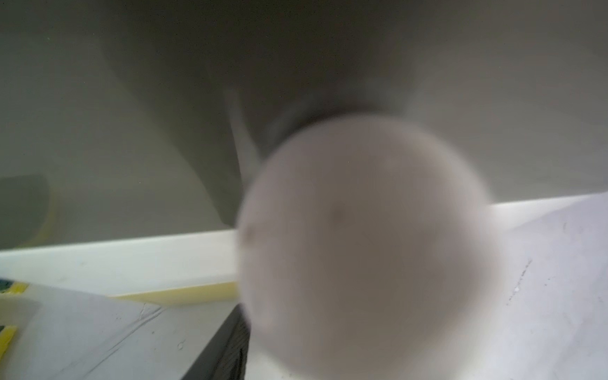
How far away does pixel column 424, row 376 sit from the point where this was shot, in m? approximately 0.054 m
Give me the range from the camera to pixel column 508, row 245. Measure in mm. approximately 222 mm
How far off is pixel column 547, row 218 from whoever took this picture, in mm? approximately 238 mm
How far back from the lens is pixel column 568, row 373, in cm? approximately 18.1 cm
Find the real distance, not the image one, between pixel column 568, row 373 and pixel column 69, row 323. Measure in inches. approximately 14.5 in
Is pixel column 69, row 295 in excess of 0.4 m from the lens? no
